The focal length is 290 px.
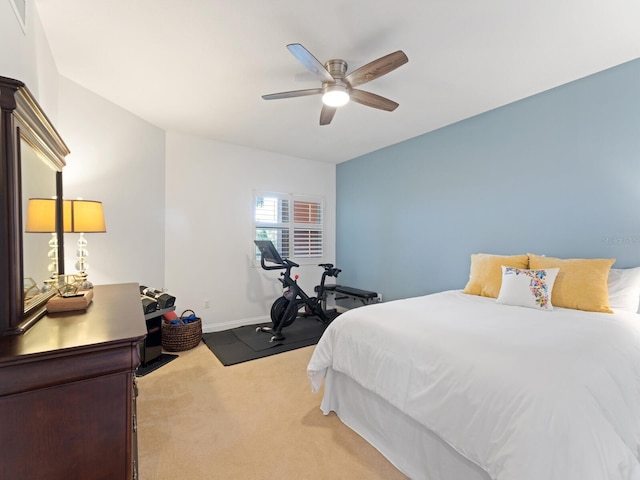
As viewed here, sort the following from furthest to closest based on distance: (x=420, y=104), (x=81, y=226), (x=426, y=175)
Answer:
(x=426, y=175) > (x=420, y=104) > (x=81, y=226)

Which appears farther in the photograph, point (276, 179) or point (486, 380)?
point (276, 179)

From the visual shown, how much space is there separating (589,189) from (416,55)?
1.86 meters

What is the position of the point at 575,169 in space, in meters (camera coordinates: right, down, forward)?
(2.24, -0.62, 2.53)

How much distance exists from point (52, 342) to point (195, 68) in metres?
2.20

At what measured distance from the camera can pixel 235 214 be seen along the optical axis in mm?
4188

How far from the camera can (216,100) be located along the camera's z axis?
2.83 metres

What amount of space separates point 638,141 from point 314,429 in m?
3.25

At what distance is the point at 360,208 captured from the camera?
188 inches

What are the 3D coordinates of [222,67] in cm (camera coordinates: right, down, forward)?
(-77, -137, 228)

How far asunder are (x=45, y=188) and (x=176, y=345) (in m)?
2.34

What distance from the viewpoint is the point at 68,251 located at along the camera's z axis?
8.74 feet

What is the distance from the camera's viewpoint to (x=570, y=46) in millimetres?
2049

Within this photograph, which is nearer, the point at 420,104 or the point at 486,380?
the point at 486,380

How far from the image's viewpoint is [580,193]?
2496mm

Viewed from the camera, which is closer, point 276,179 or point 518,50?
point 518,50

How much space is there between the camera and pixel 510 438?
3.51 ft

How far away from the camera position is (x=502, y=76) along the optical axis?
2414 mm

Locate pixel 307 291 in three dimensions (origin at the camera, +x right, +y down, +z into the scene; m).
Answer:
(-0.21, 0.88, 4.93)

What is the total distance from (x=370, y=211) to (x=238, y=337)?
2670 mm

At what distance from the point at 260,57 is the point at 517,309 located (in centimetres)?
266

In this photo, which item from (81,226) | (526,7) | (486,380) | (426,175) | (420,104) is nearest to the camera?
(486,380)

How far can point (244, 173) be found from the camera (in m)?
4.26
